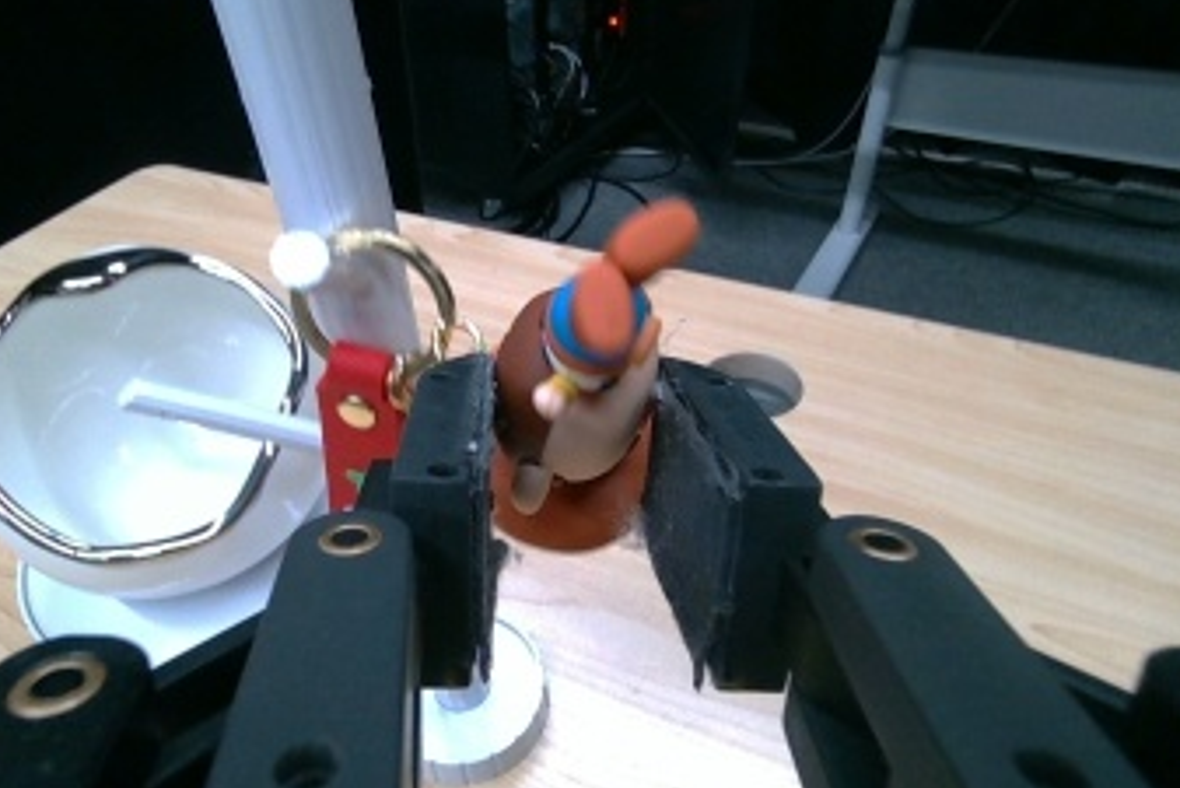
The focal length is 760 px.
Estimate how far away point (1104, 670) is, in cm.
26.0
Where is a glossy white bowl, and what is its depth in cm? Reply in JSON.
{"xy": [141, 506], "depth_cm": 32.3}
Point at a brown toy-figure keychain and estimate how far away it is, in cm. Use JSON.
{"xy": [575, 351], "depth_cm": 8.8}
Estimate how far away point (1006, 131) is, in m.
1.349
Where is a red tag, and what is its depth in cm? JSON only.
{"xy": [365, 422], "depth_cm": 13.3}
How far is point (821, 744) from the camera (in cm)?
6.9
